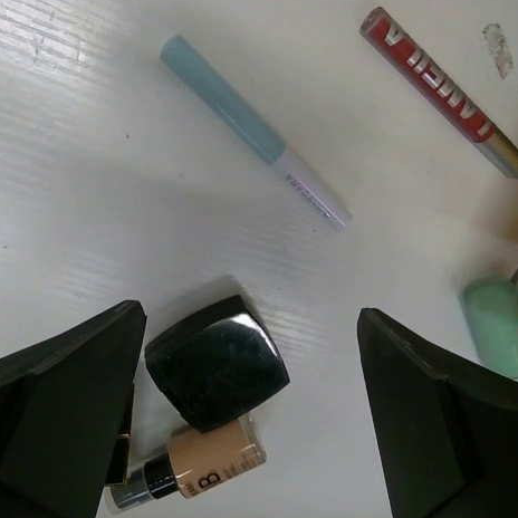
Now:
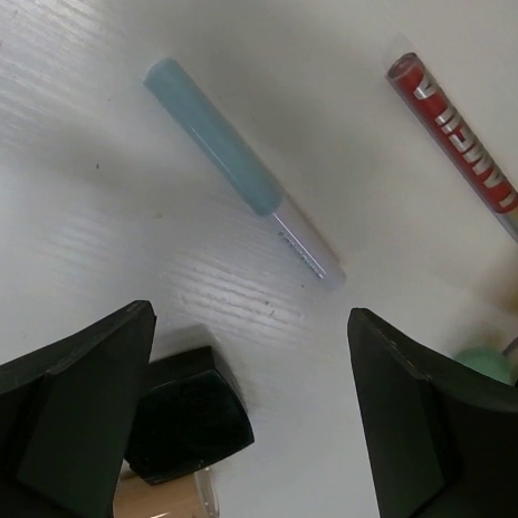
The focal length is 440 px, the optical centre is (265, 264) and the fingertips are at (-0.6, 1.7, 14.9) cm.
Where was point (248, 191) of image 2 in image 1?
[257, 143]
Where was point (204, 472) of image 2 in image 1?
[248, 416]
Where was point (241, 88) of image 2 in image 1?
[239, 55]
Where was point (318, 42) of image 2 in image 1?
[299, 8]
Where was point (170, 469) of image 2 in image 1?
[216, 415]
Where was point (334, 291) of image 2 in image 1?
[342, 231]
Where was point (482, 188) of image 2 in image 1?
[459, 119]
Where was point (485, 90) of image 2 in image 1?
[447, 34]
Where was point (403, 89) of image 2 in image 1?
[375, 39]
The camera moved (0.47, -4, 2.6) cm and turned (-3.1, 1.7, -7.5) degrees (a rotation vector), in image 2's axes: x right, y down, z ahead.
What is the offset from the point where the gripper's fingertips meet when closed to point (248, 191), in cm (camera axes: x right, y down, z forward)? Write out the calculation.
Match in image 1: (257, 143)
Lens distortion: small
Corrected for the turn = (257, 143) rotated by (3.1, -1.7, 7.5) degrees = (261, 116)
Parallax in y = 116 − 191 = -75 px
Pixels from centre = 116 − 264 = -148 px
Depth = (focal length × move down − pixels from centre × move ahead) / parallax = (440 × (-4) − (-148) × 2.6) / (-75) = (-1760 − (-384.8)) / (-75) = -1375.2 / (-75) = 18.3 cm
Right of the camera = (x − centre x) × depth / focal length = (248 − 265) × 18.3 / 440 = -0.7 cm
Down from the camera = (y − centre y) × depth / focal length = (191 − 264) × 18.3 / 440 = -3.0 cm
From the fingertips = (right, down, depth) − fingertips = (-0.7, -3.0, 18.3) − (-0.6, 1.7, 14.9) = (-0.1, -4.7, 3.4) cm
Would closing now pinch that exact spot? no
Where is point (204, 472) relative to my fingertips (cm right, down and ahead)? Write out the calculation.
Match in image 1: (248, 416)
Lens distortion: small
Corrected for the turn = (248, 416) rotated by (3.1, -1.7, 7.5) degrees = (217, 386)
Parallax in y = 386 − 472 = -86 px
Pixels from centre = 386 − 264 = 122 px
Depth = (focal length × move down − pixels from centre × move ahead) / parallax = (440 × (-4) − 122 × 2.6) / (-86) = (-1760 − 317.2) / (-86) = -2077.2 / (-86) = 24.2 cm
Right of the camera ≈ -3.4 cm
Down from the camera ≈ 11.6 cm
From the fingertips = (right, down, depth) − fingertips = (-3.4, 11.6, 24.2) − (-0.6, 1.7, 14.9) = (-2.8, 9.9, 9.3) cm
Would closing now pinch that exact spot? no
